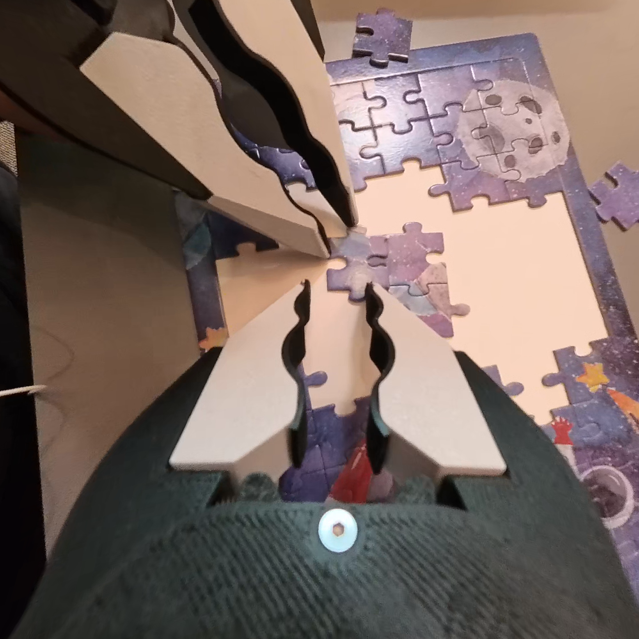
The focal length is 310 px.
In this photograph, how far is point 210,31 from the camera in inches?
3.88

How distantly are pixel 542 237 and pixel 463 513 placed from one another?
0.539 feet

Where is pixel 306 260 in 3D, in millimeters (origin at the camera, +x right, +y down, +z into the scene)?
(-6, -30, 160)

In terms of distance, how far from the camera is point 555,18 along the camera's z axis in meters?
0.173

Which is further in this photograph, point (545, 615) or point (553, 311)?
point (553, 311)

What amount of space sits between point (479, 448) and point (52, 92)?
12.6cm

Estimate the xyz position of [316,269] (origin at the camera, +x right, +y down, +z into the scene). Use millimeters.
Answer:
(-1, -26, 159)

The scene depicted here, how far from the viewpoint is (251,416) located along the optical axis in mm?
75

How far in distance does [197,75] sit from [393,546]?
0.123 meters

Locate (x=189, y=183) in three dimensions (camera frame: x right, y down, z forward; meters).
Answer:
(-0.040, -0.042, 0.100)

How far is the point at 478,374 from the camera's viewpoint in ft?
0.272

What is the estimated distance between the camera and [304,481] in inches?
5.81

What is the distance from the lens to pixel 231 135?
103 millimetres

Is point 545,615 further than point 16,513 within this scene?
No

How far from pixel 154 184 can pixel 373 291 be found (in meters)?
0.127

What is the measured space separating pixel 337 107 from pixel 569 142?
131mm

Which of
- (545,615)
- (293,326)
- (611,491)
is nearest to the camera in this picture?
(545,615)

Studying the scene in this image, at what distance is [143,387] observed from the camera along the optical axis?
154 mm

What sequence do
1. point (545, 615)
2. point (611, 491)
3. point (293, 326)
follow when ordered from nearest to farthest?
point (545, 615), point (293, 326), point (611, 491)

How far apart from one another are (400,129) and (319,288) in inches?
3.89

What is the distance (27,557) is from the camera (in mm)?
147

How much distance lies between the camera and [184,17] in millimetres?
111

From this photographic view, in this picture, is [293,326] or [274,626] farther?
[293,326]
